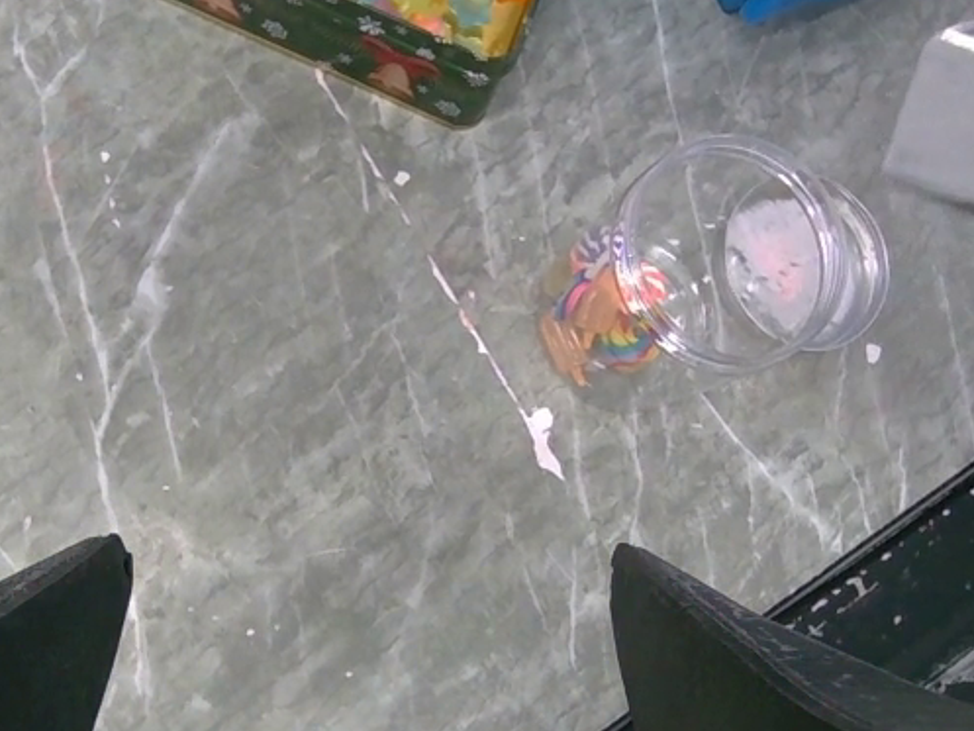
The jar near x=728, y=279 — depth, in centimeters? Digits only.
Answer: 40.1
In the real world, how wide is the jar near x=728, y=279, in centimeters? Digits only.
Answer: 11.5
